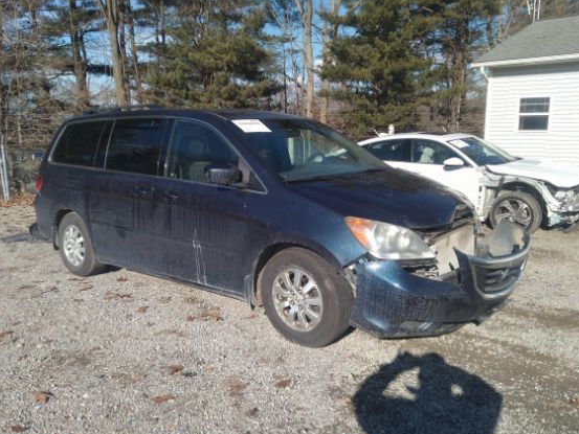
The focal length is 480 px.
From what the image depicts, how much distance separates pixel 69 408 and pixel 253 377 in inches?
46.0

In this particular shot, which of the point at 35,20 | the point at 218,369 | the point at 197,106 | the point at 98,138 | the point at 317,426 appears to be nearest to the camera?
the point at 317,426

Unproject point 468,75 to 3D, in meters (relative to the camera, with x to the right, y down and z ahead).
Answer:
(9.60, -7.59, 25.81)

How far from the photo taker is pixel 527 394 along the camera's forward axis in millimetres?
3090

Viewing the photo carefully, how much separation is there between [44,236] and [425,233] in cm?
472

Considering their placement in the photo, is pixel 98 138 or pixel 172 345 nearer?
pixel 172 345

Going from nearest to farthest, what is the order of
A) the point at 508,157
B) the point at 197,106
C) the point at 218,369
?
the point at 218,369 < the point at 508,157 < the point at 197,106

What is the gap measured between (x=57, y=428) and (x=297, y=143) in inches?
112

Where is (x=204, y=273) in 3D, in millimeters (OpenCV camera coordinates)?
(-735, 488, 4170)

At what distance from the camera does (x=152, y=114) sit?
4675 millimetres

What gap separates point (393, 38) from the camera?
61.4 ft

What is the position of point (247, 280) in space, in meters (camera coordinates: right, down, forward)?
(-0.33, 0.51, 3.85)

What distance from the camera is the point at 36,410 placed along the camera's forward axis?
2.96m

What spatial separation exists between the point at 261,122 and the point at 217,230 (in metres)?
1.10

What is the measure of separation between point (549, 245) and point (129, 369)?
5.88 meters

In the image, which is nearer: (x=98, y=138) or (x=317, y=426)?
(x=317, y=426)

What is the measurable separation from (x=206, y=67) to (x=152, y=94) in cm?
304

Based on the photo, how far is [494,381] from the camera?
3.25 metres

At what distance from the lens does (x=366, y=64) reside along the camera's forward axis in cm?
1884

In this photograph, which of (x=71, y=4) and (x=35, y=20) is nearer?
(x=35, y=20)

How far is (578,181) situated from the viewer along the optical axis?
701 cm

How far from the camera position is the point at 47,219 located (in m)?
5.76

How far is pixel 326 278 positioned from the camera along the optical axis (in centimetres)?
338
